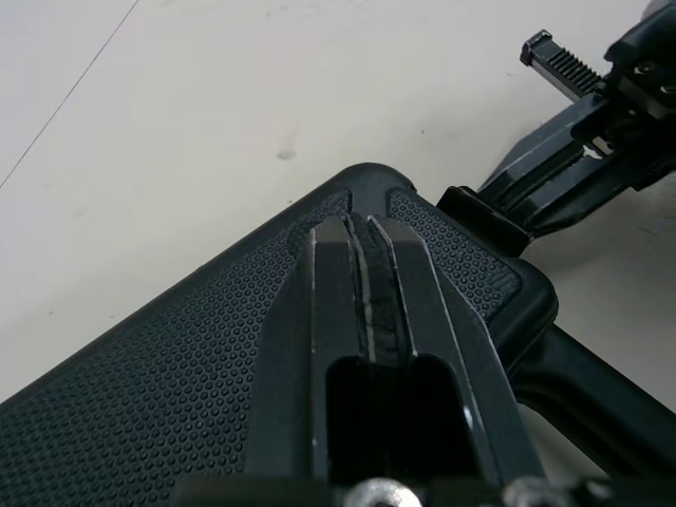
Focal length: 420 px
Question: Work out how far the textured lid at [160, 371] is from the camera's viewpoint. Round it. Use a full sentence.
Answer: In camera coordinates, the textured lid at [160, 371] has a depth of 4 inches.

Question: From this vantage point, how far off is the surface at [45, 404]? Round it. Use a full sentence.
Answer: Relative to the camera, the surface at [45, 404] sits at a depth of 4 inches.

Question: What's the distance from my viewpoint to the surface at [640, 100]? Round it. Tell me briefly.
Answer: The depth at the surface at [640, 100] is 5 inches.

